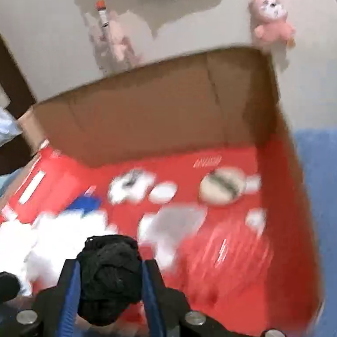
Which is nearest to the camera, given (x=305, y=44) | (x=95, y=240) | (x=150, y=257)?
(x=95, y=240)

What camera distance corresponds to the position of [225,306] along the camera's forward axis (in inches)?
7.66

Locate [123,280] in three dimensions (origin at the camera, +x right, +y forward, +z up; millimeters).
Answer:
(-19, 109, -49)

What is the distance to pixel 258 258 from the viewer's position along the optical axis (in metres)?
0.18

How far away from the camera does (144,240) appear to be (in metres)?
0.28

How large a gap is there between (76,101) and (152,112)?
4.41 inches

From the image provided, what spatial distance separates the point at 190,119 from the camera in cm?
35.4

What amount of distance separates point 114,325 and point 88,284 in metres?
0.08

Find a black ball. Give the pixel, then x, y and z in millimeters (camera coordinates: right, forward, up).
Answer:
[107, 279], at (-25, 107, -48)

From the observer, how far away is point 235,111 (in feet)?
1.08

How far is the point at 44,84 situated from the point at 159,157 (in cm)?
137.7

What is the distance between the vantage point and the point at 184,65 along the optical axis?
1.016 feet

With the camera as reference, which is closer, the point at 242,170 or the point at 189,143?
the point at 242,170

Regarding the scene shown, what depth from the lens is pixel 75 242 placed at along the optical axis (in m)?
0.22

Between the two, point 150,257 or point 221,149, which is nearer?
point 150,257

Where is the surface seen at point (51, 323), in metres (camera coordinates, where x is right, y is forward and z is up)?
(-0.033, 0.065, -0.046)

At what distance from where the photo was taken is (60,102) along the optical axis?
36.9 centimetres

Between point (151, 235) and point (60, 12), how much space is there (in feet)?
4.39
